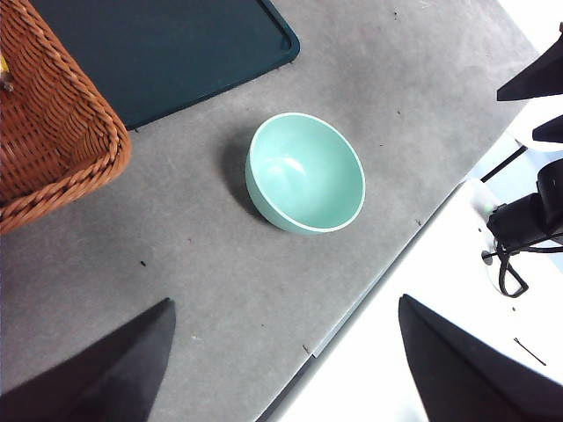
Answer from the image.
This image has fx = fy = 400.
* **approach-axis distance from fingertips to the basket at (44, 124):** 20.7 cm.
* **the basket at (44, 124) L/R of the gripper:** Left.
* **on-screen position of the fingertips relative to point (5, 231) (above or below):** Below.
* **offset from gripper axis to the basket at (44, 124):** Left by 18.8 cm, then up by 2.6 cm.
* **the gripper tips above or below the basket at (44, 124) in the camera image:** Below.
